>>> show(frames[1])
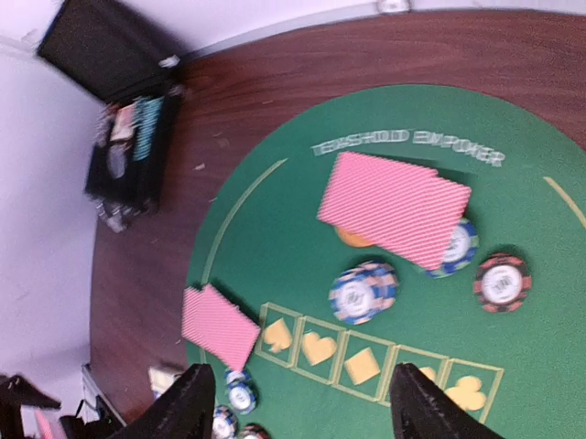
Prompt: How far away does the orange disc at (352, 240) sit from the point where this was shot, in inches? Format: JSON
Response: {"result_in": 10.1}

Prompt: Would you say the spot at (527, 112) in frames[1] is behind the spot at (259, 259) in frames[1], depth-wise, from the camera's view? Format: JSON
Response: {"result": false}

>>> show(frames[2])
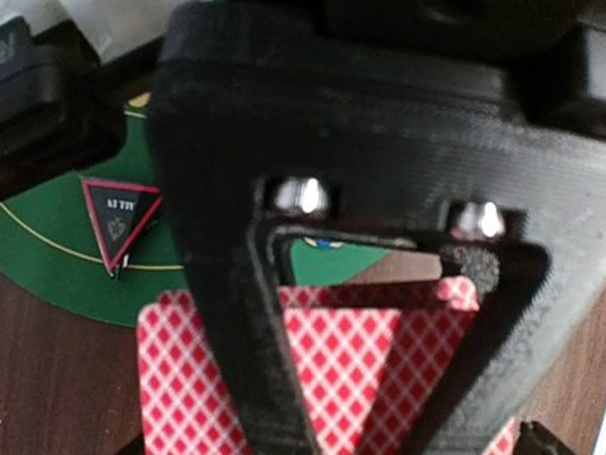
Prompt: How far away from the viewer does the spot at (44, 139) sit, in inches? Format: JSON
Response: {"result_in": 3.0}

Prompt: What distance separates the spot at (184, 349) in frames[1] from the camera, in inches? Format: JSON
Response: {"result_in": 14.6}

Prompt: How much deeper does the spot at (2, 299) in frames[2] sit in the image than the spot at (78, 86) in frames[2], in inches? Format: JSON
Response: {"result_in": 7.3}

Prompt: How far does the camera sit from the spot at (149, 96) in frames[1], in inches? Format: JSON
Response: {"result_in": 17.2}

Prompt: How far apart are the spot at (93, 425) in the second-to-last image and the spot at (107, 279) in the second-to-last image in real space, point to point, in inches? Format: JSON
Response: {"result_in": 12.9}

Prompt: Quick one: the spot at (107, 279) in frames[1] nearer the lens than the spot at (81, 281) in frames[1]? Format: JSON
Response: {"result": true}

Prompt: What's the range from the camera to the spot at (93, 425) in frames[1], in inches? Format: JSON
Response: {"result_in": 17.7}

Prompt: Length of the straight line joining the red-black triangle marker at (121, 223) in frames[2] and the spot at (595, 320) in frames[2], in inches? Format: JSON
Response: {"result_in": 12.4}

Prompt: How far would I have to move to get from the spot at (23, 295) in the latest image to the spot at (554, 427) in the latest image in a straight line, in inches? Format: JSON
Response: {"result_in": 14.4}

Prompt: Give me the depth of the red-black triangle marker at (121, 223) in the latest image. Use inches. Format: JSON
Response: {"result_in": 10.0}

